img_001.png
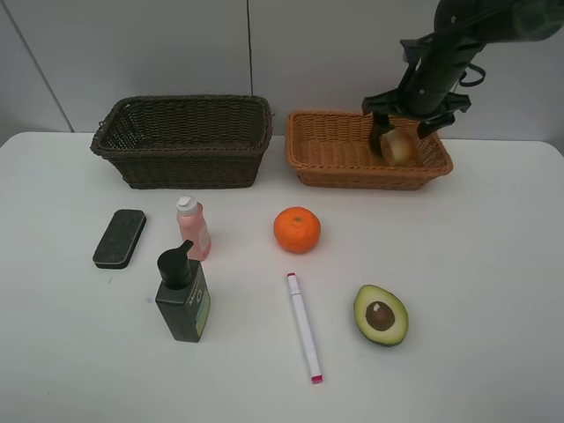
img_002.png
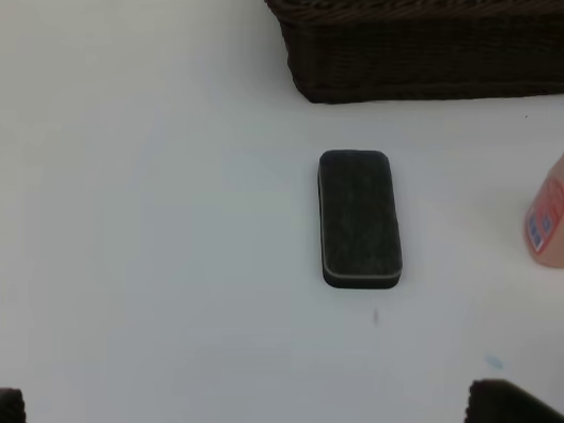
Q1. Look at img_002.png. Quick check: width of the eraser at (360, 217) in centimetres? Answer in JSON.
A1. {"value_cm": 5.1}

